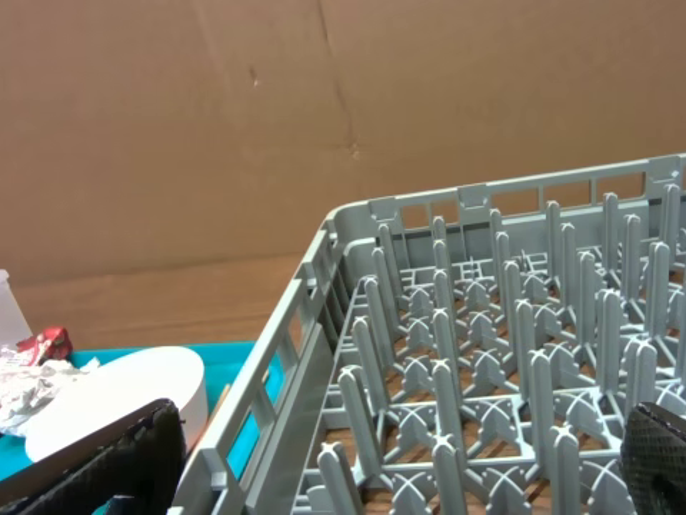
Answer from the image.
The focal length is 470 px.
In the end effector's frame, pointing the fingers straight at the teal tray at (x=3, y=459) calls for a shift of 32.2 centimetres to the left and 23.2 centimetres down.
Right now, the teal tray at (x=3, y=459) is 44.2 centimetres from the gripper tips.
